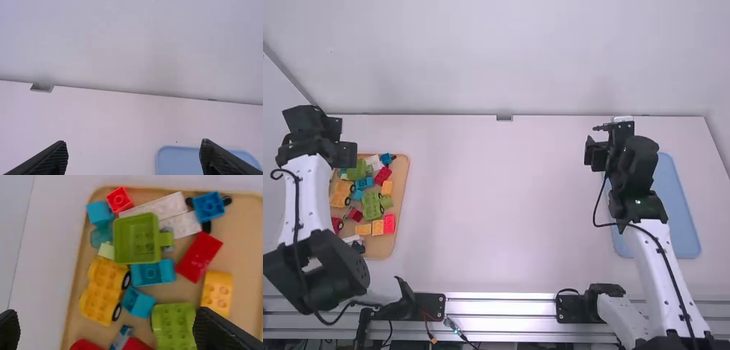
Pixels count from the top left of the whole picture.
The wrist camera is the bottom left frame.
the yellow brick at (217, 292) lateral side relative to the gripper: right
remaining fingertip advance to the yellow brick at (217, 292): 14.4cm
